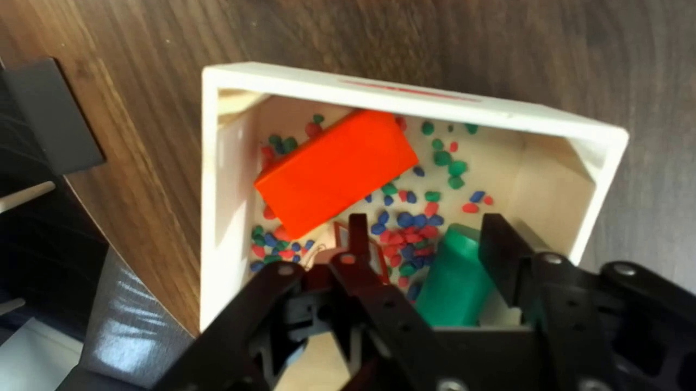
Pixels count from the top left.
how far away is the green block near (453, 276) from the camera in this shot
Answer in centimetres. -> 18.0 cm
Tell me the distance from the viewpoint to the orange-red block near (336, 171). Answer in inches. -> 6.1 in
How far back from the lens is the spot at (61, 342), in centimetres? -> 147.6 cm
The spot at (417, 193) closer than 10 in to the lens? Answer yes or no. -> Yes
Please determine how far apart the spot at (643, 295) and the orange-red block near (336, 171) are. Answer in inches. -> 4.0 in
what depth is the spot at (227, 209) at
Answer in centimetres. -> 15.1 cm
